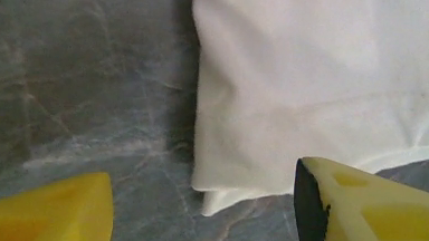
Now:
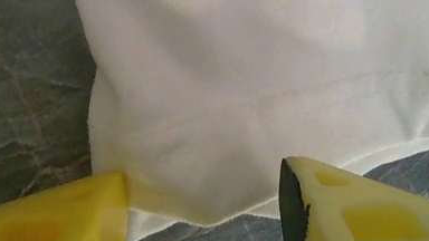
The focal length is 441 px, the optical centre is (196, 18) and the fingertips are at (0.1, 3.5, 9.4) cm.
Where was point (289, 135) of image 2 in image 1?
[324, 136]
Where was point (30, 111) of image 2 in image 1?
[148, 105]
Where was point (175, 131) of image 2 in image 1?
[248, 126]
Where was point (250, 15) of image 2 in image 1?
[304, 43]
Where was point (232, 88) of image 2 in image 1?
[286, 97]
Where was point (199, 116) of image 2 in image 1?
[265, 116]
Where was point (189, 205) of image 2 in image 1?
[254, 185]
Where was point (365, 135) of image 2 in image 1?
[378, 141]
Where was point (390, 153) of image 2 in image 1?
[394, 158]
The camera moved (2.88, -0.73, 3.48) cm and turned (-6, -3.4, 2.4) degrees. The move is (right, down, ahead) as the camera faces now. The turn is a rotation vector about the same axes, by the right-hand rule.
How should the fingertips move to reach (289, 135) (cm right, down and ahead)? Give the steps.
Match in image 1: (324, 136)
Lens distortion: small
Corrected for the turn = (324, 136) rotated by (6, 3.4, -2.4) degrees = (354, 84)
Shift in x = 354 - 289 = 65 px
Pixels from centre = 354 - 196 = 158 px
Depth = (focal length * move right - pixels from centre * move ahead) / shift = (441 * 2.88 - 158 * 3.48) / 65 = (1270.08 - 549.84) / 65 = 720.24 / 65 = 11.1 cm
Right of the camera = (x - centre x) * depth / focal length = (289 - 196) * 11.1 / 441 = 2.3 cm
Down from the camera = (y - centre y) * depth / focal length = (135 - 18) * 11.1 / 441 = 2.9 cm
Offset = (right, down, depth) - fingertips = (2.3, 2.9, 11.1) - (0.1, 3.5, 9.4) = (2.2, -0.6, 1.7) cm
If I closed now, would that point be between the fingertips? no
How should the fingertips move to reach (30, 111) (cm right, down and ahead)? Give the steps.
Match in image 1: (148, 105)
Lens distortion: small
Corrected for the turn = (148, 105) rotated by (6, 3.4, -2.4) degrees = (178, 59)
Shift in x = 178 - 30 = 148 px
Pixels from centre = 178 - 196 = -18 px
Depth = (focal length * move right - pixels from centre * move ahead) / shift = (441 * 2.88 - (-18) * 3.48) / 148 = (1270.08 - (-62.64)) / 148 = 1332.72 / 148 = 9.0 cm
Right of the camera = (x - centre x) * depth / focal length = (30 - 196) * 9.0 / 441 = -3.4 cm
Down from the camera = (y - centre y) * depth / focal length = (111 - 18) * 9.0 / 441 = 1.9 cm
Offset = (right, down, depth) - fingertips = (-3.4, 1.9, 9.0) - (0.1, 3.5, 9.4) = (-3.5, -1.6, -0.4) cm
If I closed now, would that point be between the fingertips? maybe
